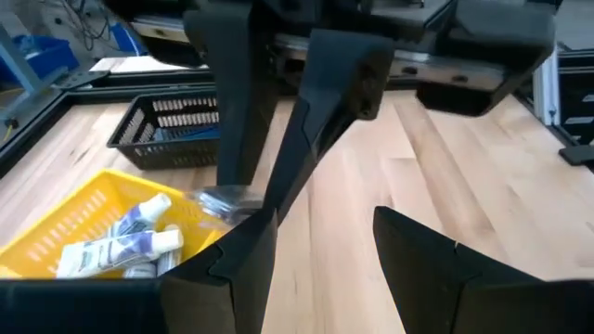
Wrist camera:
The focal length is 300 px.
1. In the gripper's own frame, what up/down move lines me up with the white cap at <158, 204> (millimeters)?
For the arm to point straight at the white cap at <158, 204>, its up/down shift in the end effector's frame is 64mm down.
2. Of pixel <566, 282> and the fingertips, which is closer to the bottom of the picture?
Pixel <566, 282> is nearer the bottom of the picture than the fingertips.
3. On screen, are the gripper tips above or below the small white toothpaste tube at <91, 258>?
In the picture, the gripper tips are above the small white toothpaste tube at <91, 258>.
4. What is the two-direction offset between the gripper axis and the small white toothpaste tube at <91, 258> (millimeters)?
Move the gripper 180mm to the left and 95mm down.
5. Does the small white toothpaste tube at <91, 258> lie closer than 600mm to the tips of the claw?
yes
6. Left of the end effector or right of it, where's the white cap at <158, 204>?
Going by the photo, left.
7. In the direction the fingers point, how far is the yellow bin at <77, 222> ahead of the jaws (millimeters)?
144mm along the approach axis.
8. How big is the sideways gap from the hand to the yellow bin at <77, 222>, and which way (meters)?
0.216m to the left or so.
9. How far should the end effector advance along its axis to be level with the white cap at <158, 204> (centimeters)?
It's 14.2cm.
